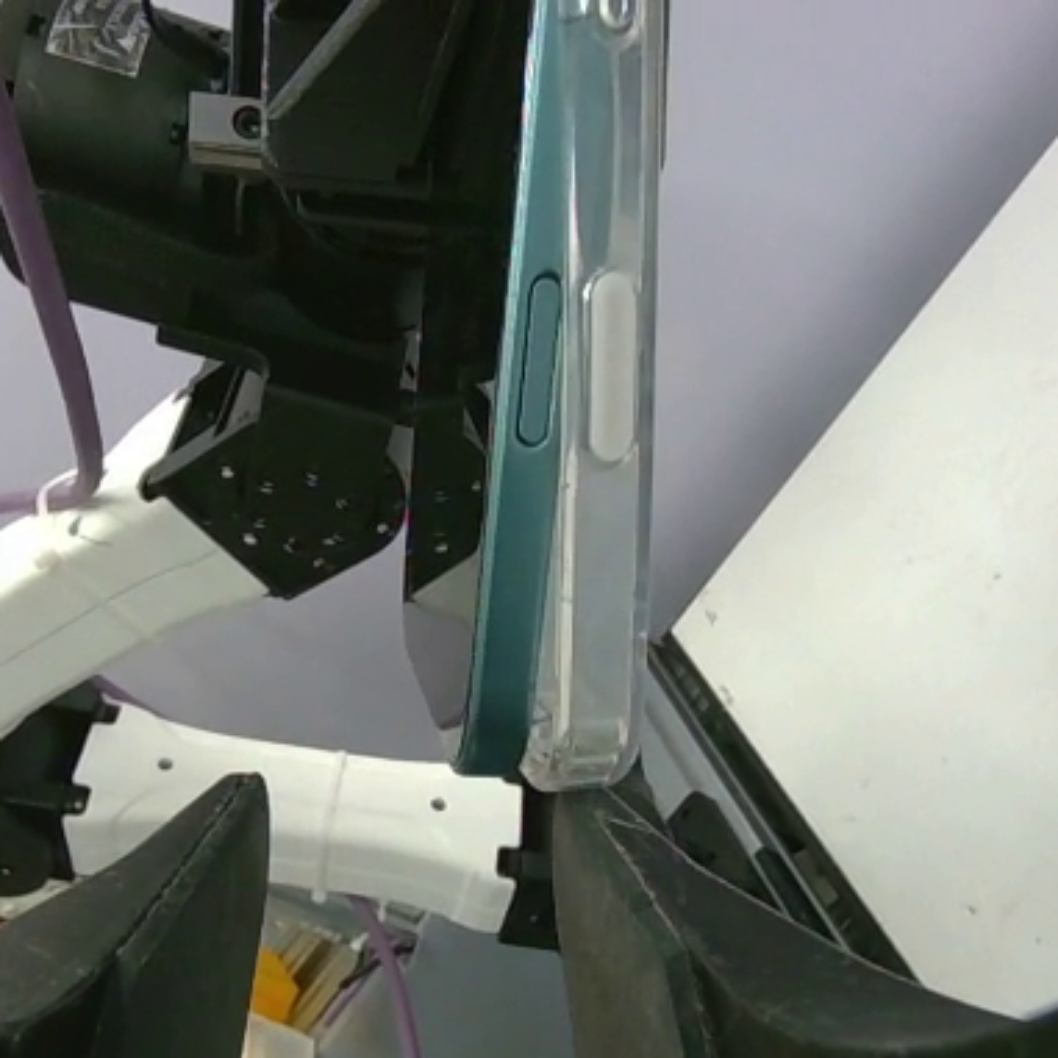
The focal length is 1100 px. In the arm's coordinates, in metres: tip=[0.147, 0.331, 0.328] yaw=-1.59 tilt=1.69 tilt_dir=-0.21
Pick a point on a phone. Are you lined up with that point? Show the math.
Phone: at (529, 390)
Spot straight below the gripper: right of the image
Offset right in the image: about 0.057 m (measured in the arm's xy plane; from this camera angle, the point appears left of the landing spot)
Offset up in the image: about -0.002 m
Image right, in the arm's axes = (cos(yaw), sin(yaw)) = (cos(-1.59), sin(-1.59)) = (-0.019, -1.000)
Image up, in the arm's axes = (-sin(yaw), cos(yaw)) = (1.000, -0.019)
Move = offset right * image right + offset up * image up = 0.057 * (-0.019, -1.000) + (-0.002) * (1.000, -0.019) = (-0.003, -0.057) m
Target = tip + move = (0.147, 0.331) + (-0.003, -0.057) = (0.144, 0.274) m
Length of the move = sqrt((-0.003)^2 + (-0.057)^2) = 0.057 m
Lined up (within 0.02 m)? 0.057 >= 0.02, so no
